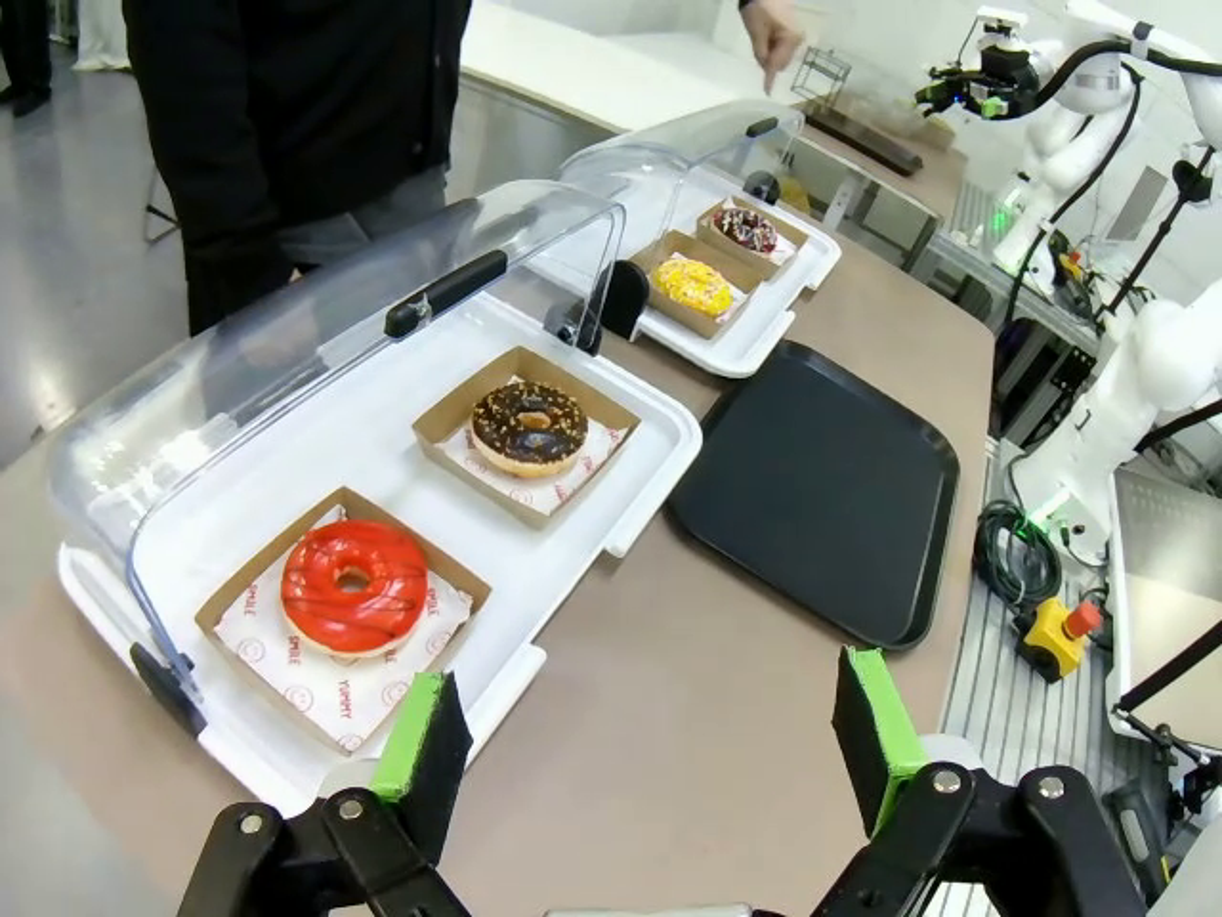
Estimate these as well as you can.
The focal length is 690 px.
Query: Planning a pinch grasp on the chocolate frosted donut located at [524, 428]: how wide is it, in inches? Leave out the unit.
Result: 3.7
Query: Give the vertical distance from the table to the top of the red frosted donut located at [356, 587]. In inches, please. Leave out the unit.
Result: 1.6
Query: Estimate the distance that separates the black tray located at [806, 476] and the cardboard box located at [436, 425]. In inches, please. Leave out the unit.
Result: 13.6
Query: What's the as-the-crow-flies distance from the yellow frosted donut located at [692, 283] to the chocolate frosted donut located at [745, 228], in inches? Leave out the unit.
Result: 7.7
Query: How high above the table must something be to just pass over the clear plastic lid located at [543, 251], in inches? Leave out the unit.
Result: 8.0
